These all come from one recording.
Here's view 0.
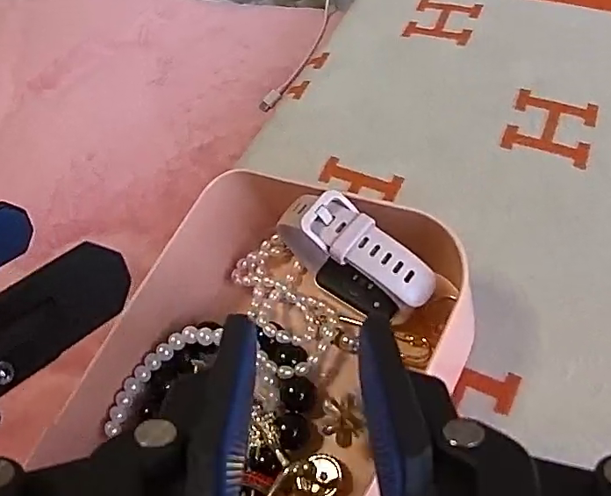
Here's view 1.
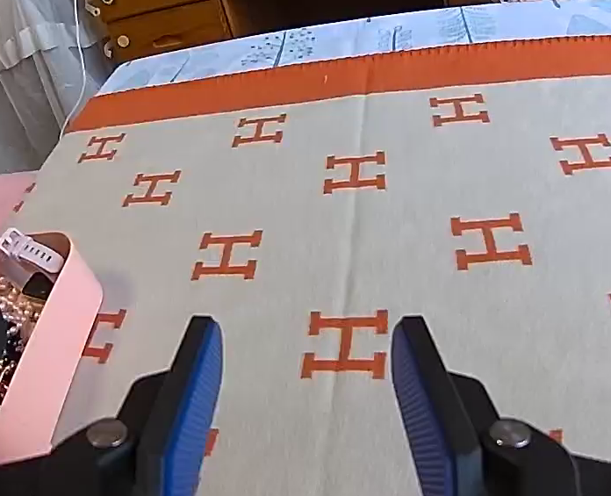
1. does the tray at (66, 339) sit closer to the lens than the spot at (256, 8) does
yes
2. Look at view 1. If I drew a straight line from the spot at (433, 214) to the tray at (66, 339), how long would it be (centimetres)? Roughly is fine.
approx. 25 cm
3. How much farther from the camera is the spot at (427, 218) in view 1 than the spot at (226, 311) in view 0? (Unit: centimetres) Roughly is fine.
9 cm
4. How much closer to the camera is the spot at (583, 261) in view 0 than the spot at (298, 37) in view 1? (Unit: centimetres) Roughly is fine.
39 cm
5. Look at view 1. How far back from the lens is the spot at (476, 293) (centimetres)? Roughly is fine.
approx. 30 cm
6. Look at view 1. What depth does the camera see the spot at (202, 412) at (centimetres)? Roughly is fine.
approx. 10 cm
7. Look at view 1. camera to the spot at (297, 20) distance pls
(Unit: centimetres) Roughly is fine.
approx. 118 cm
